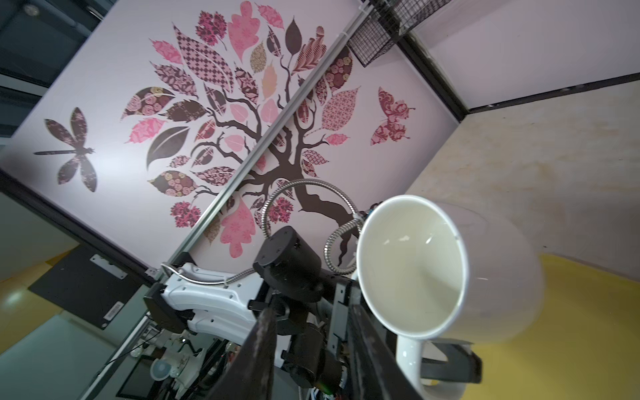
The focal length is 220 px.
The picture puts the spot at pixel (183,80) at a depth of 637 millimeters.
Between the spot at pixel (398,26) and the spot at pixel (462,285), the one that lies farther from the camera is the spot at pixel (398,26).
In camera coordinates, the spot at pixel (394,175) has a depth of 783 millimeters.
